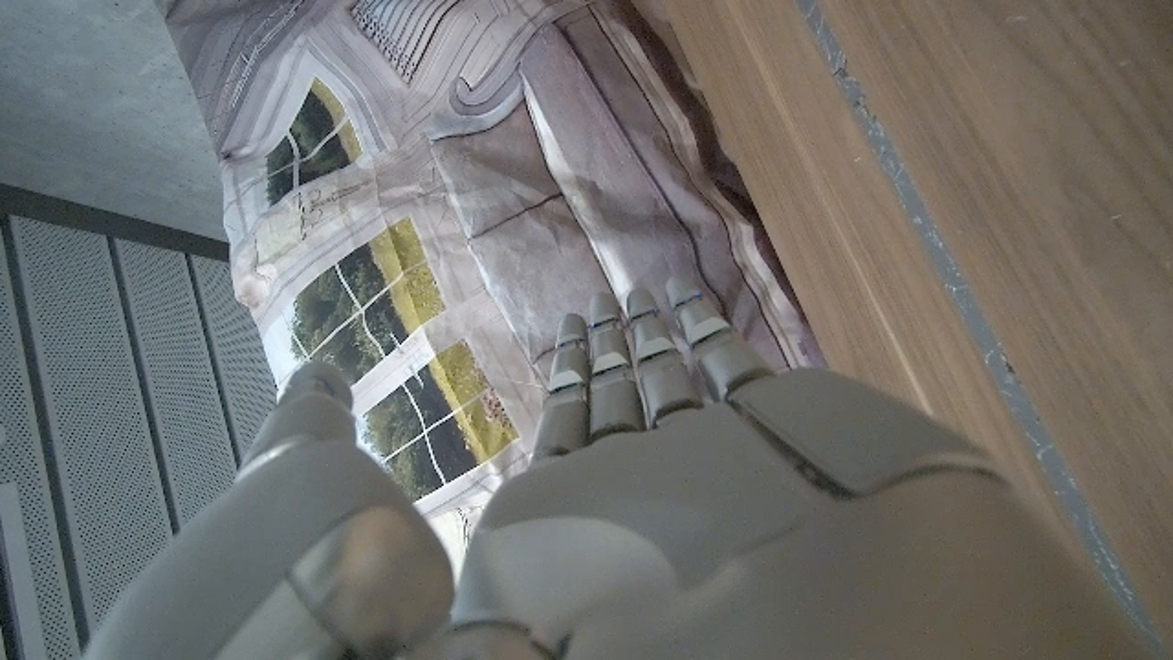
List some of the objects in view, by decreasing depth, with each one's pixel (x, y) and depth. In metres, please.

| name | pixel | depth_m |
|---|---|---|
| gray perforated metal panel | [246, 380] | 1.352 |
| gray perforated metal panel | [184, 404] | 1.189 |

